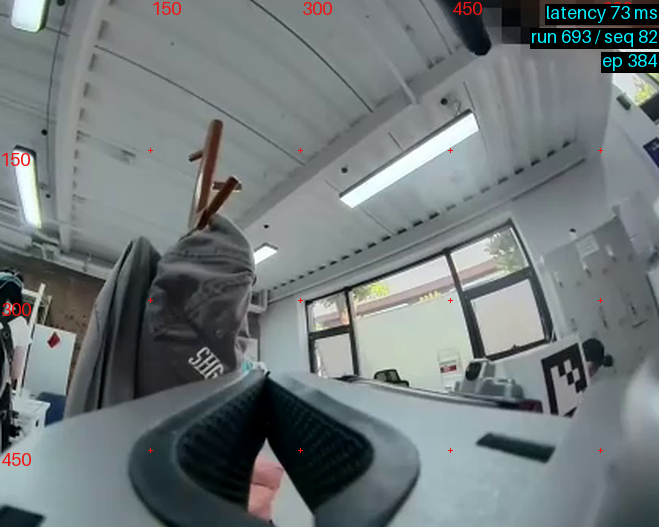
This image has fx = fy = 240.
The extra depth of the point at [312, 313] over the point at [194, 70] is 3.4 meters.
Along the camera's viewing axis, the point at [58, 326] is 1.9 meters out.
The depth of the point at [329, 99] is 1.6 meters.
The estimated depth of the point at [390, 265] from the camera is 3.7 meters.
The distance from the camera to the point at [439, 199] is 2.9 meters.
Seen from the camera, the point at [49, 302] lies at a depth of 1.8 meters.
